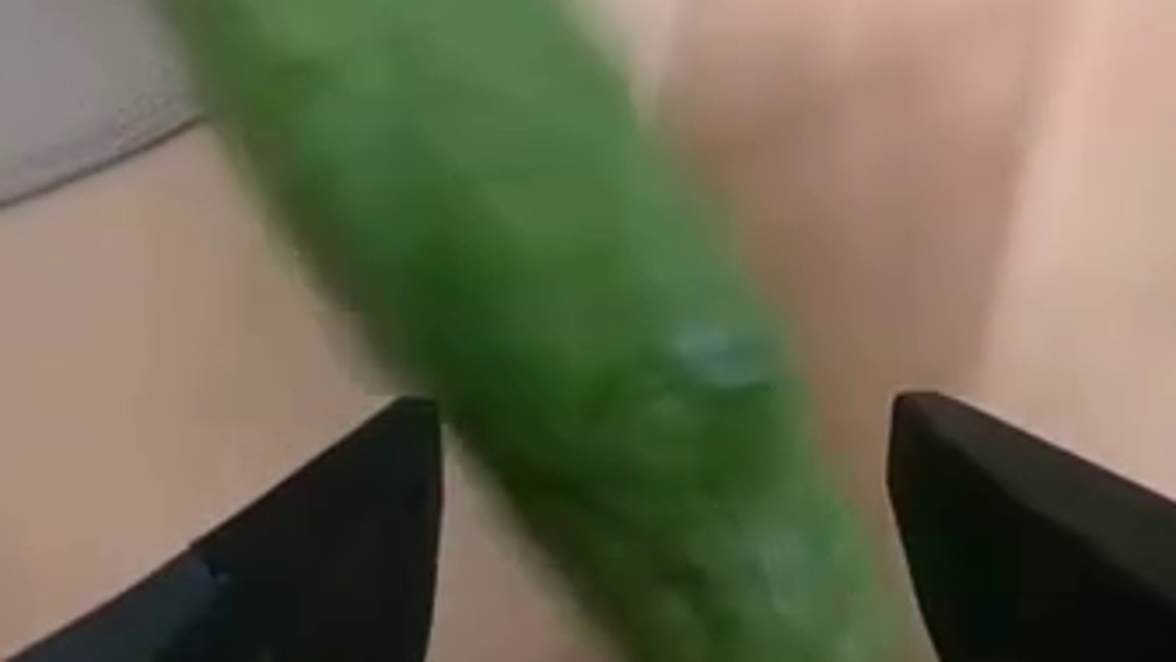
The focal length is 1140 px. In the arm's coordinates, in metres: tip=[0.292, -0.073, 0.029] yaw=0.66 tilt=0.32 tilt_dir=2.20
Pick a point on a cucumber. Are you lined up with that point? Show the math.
Cucumber: at (491, 215)
Going straight down, the gripper lands at: (675, 447)
Error right in the picture ≈ -0.018 m
Error up in the picture ≈ 0.024 m
Picture right, in the arm's axes = (cos(yaw), sin(yaw)) = (cos(0.66), sin(0.66)) = (0.790, 0.613)
Picture up, in the arm's axes = (-sin(yaw), cos(yaw)) = (-0.613, 0.790)
Move = error right × picture right + error up × picture up = -0.018 × (0.790, 0.613) + 0.024 × (-0.613, 0.790) = (-0.029, 0.008) m
New position = tip + move = (0.292, -0.073) + (-0.029, 0.008) = (0.263, -0.065) m
Length of the move = √((-0.029)² + 0.008²) = 0.030 m
Lined up (within 0.02 m)? 0.030 ≥ 0.02, so no
